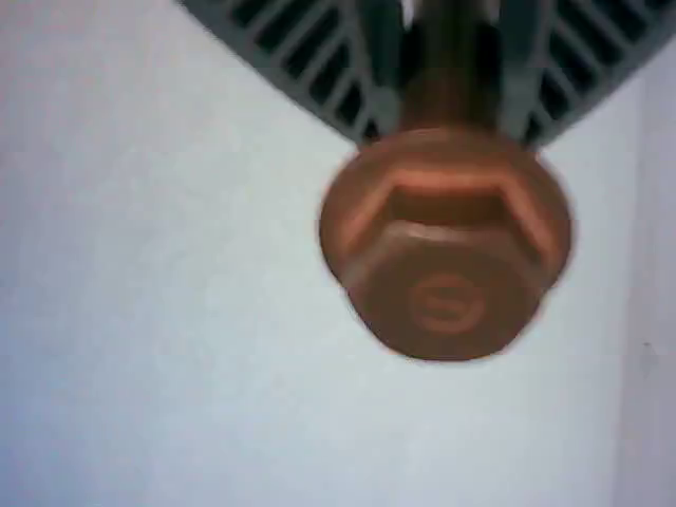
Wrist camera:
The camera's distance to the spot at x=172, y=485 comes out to 28 centimetres.
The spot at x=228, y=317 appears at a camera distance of 28 centimetres.
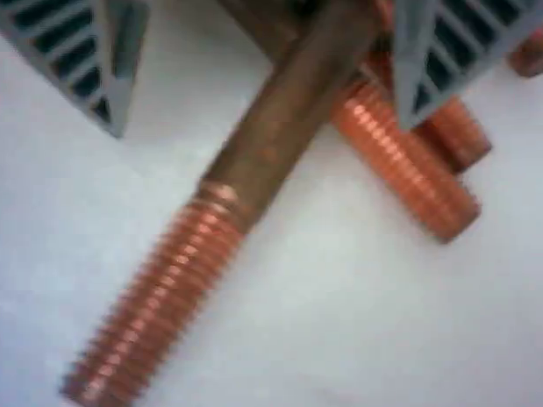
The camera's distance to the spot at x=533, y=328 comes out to 14 centimetres.
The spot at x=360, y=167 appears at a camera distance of 13 centimetres.
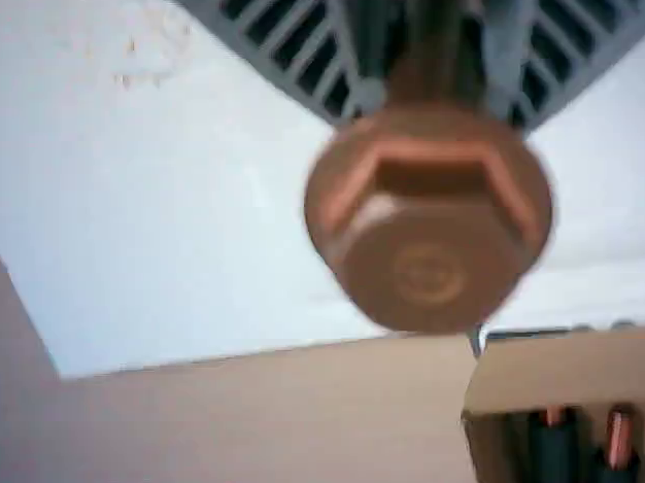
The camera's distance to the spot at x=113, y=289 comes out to 28 centimetres.
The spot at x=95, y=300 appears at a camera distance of 28 centimetres.
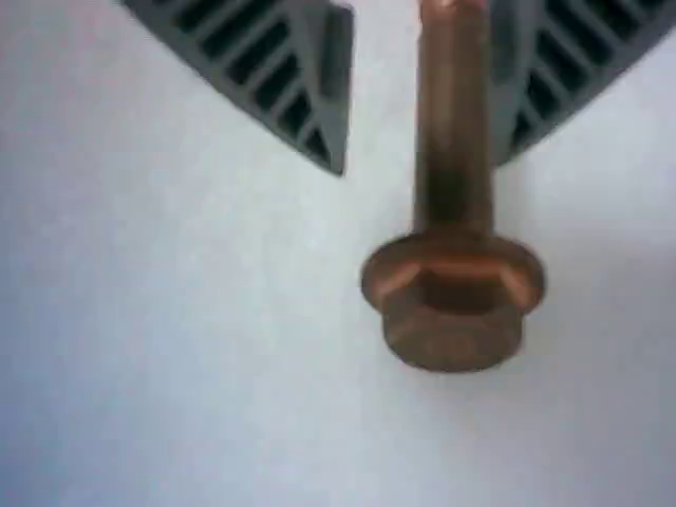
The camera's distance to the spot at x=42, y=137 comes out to 12 centimetres.
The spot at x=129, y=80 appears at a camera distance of 12 centimetres.
